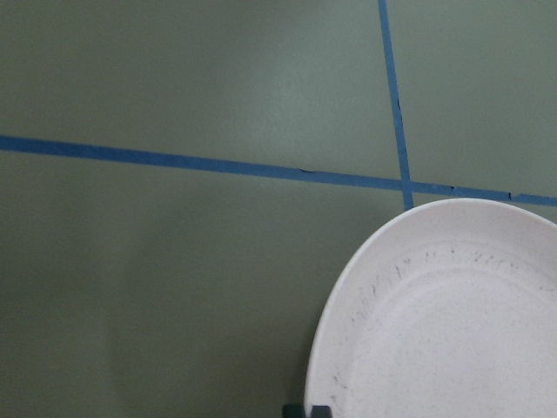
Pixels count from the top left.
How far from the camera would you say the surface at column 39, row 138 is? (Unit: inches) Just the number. 10.5
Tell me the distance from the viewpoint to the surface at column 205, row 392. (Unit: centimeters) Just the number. 26.2
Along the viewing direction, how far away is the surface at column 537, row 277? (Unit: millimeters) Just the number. 260
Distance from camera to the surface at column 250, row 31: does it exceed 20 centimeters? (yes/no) Yes
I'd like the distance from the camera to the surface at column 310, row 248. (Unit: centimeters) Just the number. 31.4
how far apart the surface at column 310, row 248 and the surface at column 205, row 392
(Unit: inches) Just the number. 4.9
